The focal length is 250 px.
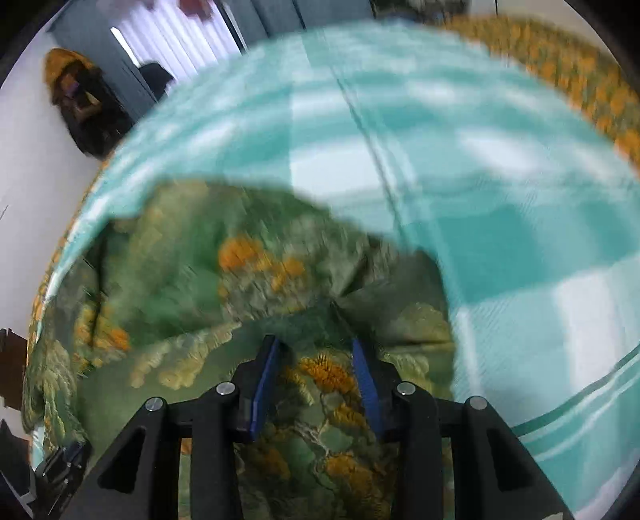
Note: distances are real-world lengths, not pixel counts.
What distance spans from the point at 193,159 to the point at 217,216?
0.765 ft

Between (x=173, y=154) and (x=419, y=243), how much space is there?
43.3 centimetres

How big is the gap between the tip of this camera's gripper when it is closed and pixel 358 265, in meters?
0.047

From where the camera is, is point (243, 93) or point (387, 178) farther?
point (243, 93)

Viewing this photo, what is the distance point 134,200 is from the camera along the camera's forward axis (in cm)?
31.1

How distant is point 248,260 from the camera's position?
14.3cm

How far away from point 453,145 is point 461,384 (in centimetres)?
20.6

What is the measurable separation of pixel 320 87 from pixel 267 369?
44.5cm

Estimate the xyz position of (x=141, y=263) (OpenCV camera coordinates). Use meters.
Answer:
(-0.149, -0.010, 0.171)

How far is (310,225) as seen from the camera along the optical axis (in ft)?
0.477

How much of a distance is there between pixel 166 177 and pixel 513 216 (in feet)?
1.414

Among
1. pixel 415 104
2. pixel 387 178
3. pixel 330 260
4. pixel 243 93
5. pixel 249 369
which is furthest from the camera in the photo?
pixel 243 93

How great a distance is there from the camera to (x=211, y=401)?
6.5 cm

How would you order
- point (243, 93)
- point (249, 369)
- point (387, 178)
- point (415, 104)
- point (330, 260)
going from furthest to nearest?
1. point (243, 93)
2. point (415, 104)
3. point (387, 178)
4. point (330, 260)
5. point (249, 369)

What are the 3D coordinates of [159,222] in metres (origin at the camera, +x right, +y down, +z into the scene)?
(-0.135, -0.045, 0.178)

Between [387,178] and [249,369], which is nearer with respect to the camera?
[249,369]

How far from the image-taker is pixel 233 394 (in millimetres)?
69

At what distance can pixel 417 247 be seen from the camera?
14.1cm

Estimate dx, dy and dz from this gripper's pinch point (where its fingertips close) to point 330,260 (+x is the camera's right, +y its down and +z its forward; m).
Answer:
(0.007, -0.045, 0.007)

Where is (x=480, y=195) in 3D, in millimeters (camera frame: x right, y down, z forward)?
(124, -60, 146)

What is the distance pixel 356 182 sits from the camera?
18.4 cm

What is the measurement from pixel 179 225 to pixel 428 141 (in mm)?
234

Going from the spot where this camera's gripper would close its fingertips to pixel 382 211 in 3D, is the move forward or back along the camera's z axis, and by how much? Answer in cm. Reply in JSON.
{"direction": "forward", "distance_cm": 3.4}

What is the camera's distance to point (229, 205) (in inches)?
6.38

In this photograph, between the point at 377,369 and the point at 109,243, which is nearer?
the point at 377,369

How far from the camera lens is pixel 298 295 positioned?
0.128 meters

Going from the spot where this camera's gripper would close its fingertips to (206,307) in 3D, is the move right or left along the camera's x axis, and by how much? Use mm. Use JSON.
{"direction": "left", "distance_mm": 69}
